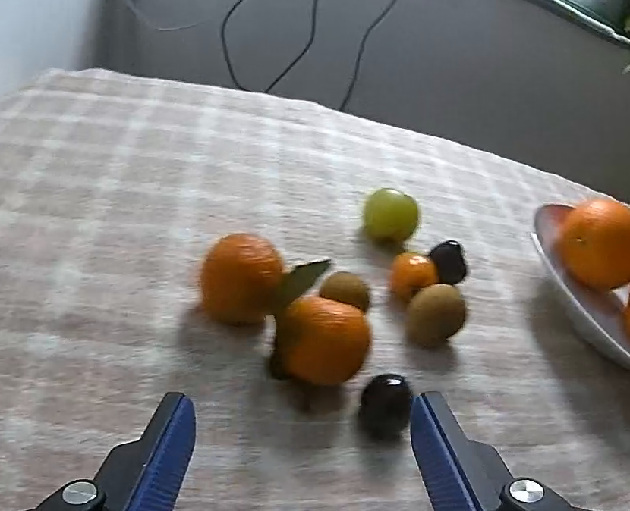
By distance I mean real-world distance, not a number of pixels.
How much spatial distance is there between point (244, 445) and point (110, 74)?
1.101 feet

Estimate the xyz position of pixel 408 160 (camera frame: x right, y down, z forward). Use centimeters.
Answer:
(7.7, -7.9, 37.6)

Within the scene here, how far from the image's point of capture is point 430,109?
710 millimetres

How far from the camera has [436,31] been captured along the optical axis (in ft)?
2.045

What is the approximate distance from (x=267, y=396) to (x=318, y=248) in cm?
10.4

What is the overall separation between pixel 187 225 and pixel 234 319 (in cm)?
7.2

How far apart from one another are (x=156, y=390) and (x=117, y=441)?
0.086 feet

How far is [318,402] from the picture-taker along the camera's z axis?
179mm

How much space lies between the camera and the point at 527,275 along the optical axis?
0.983 ft

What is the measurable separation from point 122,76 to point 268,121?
0.450 feet

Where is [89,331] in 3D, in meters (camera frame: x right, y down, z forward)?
(-0.092, 0.030, 0.172)

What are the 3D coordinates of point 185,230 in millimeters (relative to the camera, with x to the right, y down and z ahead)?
(-67, -13, 235)

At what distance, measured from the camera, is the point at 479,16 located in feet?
2.000

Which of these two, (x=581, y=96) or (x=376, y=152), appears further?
(x=581, y=96)

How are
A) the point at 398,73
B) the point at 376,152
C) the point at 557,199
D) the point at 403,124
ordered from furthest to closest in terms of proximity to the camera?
the point at 403,124 → the point at 398,73 → the point at 557,199 → the point at 376,152

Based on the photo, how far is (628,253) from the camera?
263 mm

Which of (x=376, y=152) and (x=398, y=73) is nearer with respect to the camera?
(x=376, y=152)

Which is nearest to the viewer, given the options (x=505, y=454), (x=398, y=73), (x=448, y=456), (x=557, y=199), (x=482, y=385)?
(x=448, y=456)

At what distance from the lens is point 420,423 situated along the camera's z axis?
10.7 cm

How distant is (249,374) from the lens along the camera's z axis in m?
0.181

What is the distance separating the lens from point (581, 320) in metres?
0.228

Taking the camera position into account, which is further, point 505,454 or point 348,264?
point 348,264

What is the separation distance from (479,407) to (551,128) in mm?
717
